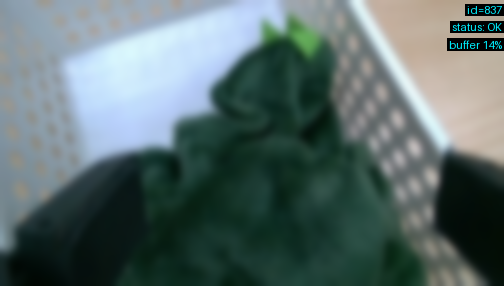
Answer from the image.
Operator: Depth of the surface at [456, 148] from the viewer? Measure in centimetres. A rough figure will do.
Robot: 21 centimetres.
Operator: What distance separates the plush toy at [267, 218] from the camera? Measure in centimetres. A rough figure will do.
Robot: 11 centimetres.
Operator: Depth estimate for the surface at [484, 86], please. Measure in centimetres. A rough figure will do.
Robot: 22 centimetres.
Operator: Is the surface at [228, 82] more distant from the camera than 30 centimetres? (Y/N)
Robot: N.
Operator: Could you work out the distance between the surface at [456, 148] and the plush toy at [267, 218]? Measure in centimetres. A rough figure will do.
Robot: 16 centimetres.
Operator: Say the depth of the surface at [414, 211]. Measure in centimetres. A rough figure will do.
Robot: 16 centimetres.
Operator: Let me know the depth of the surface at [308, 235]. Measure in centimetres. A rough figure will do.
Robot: 10 centimetres.
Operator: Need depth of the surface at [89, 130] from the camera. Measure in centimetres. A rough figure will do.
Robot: 22 centimetres.
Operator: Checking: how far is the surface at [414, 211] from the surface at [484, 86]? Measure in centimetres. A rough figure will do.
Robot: 12 centimetres.
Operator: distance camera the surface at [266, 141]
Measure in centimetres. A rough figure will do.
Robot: 13 centimetres.
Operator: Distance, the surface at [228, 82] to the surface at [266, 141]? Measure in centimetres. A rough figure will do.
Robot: 7 centimetres.
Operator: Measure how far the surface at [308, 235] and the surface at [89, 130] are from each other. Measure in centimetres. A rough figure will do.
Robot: 17 centimetres.
